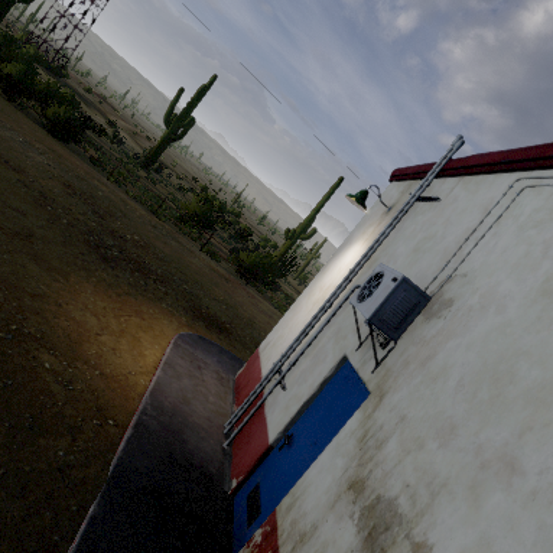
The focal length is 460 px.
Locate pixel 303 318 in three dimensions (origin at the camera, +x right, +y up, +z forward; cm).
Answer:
(49, -71, 762)

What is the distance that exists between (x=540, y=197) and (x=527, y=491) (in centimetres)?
265

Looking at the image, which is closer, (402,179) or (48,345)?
(48,345)

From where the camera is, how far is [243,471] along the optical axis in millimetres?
5551

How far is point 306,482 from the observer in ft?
13.5

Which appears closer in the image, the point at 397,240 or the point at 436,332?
the point at 436,332

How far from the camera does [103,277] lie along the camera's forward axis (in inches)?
354

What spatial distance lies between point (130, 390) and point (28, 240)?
3.66 m

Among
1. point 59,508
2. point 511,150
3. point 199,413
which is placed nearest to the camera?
point 59,508

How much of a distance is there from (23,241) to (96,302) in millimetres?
1592

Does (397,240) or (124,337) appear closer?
(397,240)

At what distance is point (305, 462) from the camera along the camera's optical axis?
14.8 feet

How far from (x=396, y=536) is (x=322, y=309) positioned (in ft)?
13.7

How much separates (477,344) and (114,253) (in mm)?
9345

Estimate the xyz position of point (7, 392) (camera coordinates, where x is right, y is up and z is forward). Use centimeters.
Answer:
(-259, -114, 472)

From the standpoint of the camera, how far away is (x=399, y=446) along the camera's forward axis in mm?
3299

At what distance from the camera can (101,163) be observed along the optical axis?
21.1 metres

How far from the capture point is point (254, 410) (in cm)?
632

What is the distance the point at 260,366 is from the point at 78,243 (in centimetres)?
475

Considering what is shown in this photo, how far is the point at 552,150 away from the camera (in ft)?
13.2

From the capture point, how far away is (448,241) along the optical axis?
4843mm

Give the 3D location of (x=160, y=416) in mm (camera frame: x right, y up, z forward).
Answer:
(-1457, -1820, 6037)

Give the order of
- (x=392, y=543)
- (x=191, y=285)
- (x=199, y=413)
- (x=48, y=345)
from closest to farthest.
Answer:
(x=392, y=543) < (x=48, y=345) < (x=199, y=413) < (x=191, y=285)
